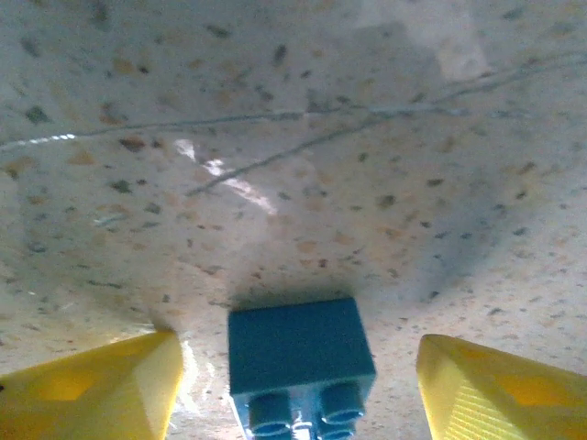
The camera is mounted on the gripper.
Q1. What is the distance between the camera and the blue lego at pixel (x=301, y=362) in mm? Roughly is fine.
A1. It's roughly 77 mm from the lens.

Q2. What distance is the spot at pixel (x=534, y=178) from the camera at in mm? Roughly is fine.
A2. Looks like 67 mm.

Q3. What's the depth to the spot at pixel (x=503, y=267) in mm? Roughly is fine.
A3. Estimated at 88 mm.

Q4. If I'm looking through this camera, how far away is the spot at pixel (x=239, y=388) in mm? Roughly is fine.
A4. About 73 mm.

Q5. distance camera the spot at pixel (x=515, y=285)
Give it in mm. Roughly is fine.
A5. It's 96 mm away.

